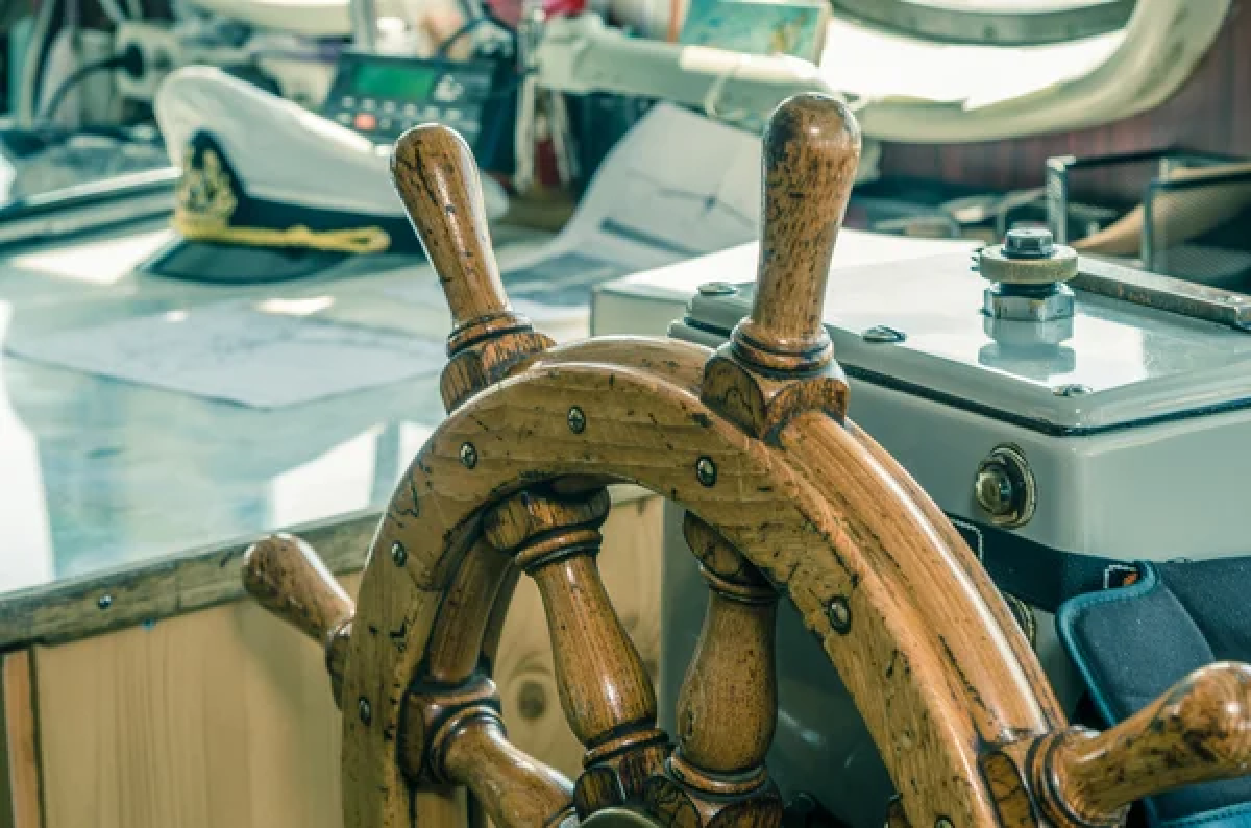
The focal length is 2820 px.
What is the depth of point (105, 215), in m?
2.466
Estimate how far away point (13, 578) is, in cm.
159.0
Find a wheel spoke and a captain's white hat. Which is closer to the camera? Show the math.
Wheel spoke: at (584, 639), depth ≈ 130.8 cm
Captain's white hat: at (274, 184), depth ≈ 228.9 cm
Comparison: 130.8 < 228.9
Closer: wheel spoke
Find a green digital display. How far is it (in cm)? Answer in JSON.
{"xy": [393, 80], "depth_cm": 242.9}
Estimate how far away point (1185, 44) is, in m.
1.934
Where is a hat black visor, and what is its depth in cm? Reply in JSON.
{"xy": [238, 263], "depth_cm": 227.0}
